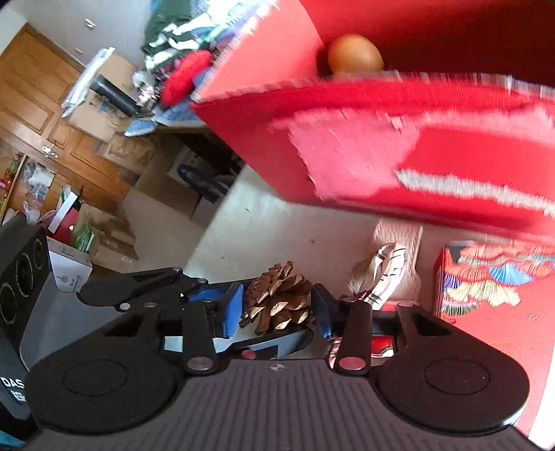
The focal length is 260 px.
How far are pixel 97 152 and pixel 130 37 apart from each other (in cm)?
63.4

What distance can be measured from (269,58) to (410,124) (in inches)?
5.61

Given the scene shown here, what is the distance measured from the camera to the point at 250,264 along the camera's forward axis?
23.6 centimetres

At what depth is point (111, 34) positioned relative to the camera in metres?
0.923

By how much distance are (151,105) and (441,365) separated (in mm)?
739

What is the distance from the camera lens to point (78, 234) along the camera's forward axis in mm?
1557

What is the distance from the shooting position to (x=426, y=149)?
0.094m

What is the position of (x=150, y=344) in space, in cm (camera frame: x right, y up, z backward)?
(-3.7, -3.5, -6.3)

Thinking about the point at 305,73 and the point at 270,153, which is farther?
the point at 305,73

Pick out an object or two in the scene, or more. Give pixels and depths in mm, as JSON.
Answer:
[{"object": "red patterned packet", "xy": [493, 278], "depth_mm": 102}, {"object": "folded striped cloth", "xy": [385, 271], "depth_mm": 134}, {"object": "orange ball", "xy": [356, 54], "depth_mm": 205}, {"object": "brown pine cone", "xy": [279, 298], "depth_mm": 132}, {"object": "open red box", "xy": [382, 115], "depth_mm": 88}]

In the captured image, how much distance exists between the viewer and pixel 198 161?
126.7 cm

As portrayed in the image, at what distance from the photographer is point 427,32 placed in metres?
0.168

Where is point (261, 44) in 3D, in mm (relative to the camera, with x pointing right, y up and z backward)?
(-13, 140, -165)

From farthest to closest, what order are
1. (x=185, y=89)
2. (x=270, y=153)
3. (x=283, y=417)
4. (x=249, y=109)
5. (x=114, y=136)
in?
(x=114, y=136)
(x=185, y=89)
(x=270, y=153)
(x=249, y=109)
(x=283, y=417)

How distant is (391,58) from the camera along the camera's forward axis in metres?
0.223

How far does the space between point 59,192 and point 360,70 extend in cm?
255.0

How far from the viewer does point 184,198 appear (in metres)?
1.333

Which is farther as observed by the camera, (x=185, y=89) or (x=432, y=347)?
(x=185, y=89)
